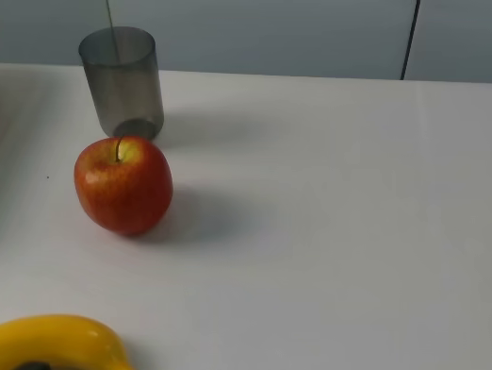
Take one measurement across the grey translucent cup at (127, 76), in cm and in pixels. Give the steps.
True size ≈ 6.5 cm
Edges: (88, 82), (159, 73)
Size in the image = √((159 − 88)² + (82 − 73)²) = 72 px
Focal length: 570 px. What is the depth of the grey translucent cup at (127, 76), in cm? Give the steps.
Distance = focal length × true size / size in the image = 570 × 6.5 / 72 = 51.5 cm
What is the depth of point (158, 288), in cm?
45.6
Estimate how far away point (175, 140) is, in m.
0.577
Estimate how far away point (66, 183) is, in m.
0.532
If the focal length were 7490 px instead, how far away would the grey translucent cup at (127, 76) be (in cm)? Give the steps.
Distance = focal length × true size / size in the image = 7490 × 6.5 / 72 = 676.2 cm
